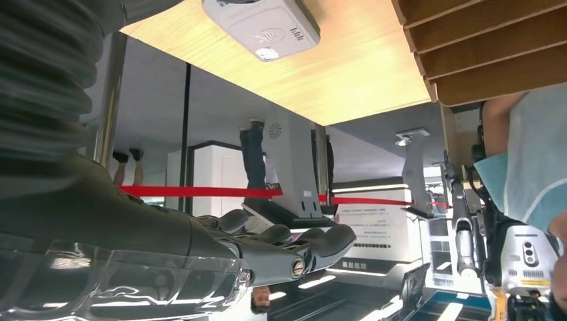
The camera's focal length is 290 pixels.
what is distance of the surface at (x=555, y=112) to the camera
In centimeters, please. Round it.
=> 70
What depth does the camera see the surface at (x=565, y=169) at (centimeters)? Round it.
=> 69
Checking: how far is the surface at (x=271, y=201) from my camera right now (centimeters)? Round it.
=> 150
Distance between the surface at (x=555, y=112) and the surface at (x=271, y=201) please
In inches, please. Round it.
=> 44
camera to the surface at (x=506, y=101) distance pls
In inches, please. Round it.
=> 31
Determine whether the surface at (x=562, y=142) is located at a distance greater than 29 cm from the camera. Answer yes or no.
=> yes
